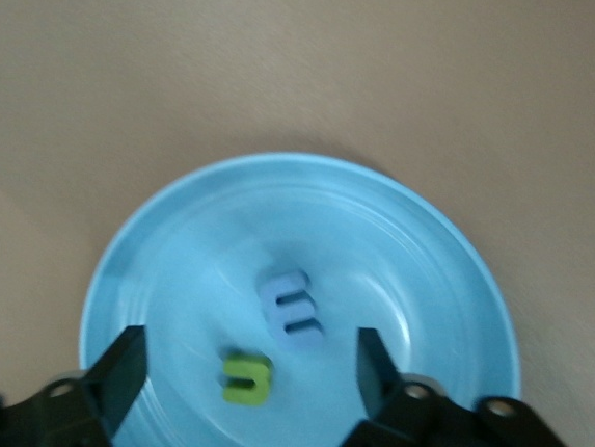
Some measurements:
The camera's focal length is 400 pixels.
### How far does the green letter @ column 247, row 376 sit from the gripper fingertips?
43 millimetres

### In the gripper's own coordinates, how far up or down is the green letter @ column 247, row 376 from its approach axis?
down 28 millimetres

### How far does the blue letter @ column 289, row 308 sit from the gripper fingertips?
34 millimetres

